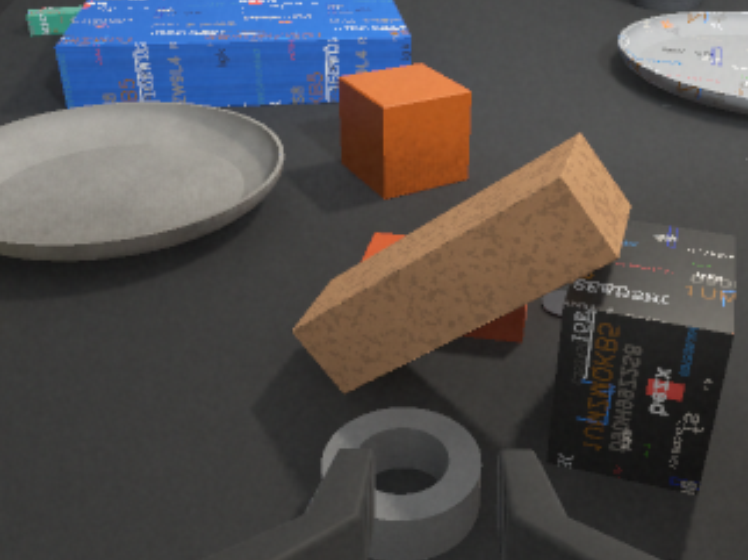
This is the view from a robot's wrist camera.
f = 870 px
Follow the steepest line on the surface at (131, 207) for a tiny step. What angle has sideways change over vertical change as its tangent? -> about 90°
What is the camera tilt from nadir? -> about 58°
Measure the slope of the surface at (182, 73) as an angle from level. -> about 90°
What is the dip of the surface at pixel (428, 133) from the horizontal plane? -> about 90°
